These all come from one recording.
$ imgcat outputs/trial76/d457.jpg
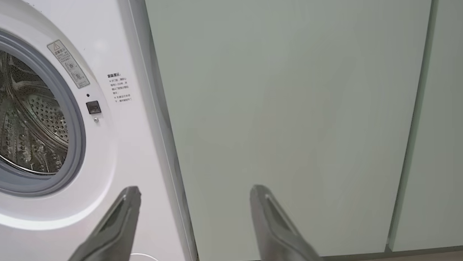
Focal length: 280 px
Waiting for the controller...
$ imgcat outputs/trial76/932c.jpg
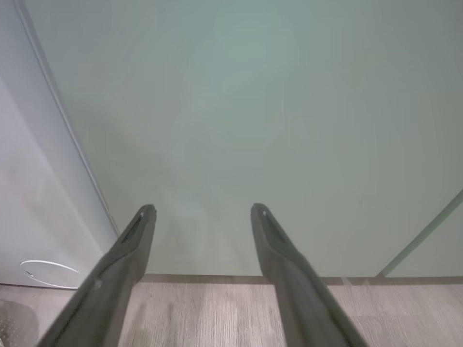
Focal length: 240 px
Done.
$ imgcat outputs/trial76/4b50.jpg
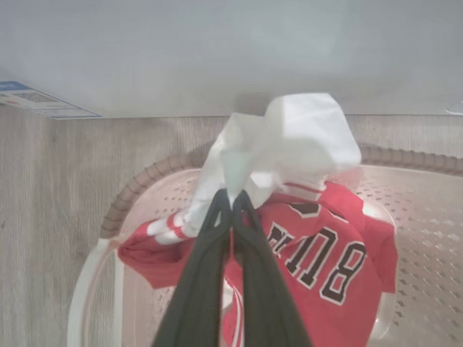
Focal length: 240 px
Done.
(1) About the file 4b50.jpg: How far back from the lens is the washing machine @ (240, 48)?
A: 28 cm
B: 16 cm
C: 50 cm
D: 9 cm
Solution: B
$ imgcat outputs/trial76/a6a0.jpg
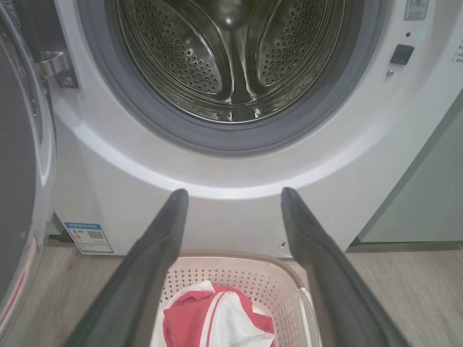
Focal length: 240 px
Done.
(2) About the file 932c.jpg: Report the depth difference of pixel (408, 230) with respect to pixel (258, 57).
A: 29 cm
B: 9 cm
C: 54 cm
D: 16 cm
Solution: D
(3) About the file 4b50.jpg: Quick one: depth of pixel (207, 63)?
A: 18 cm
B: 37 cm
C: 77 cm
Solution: A
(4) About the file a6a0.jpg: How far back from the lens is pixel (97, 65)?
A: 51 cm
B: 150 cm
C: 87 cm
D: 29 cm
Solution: D
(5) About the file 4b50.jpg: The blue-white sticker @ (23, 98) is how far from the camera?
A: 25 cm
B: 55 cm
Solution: A
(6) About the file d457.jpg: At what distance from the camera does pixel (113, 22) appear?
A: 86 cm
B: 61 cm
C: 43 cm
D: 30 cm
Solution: C
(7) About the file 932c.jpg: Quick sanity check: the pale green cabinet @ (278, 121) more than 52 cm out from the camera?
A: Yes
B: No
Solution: B
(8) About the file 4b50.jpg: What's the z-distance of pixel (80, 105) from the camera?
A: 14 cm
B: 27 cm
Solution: B
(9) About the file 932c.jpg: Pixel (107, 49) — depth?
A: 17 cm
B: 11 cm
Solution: A
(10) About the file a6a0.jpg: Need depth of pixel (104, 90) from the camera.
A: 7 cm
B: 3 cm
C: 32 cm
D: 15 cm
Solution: C
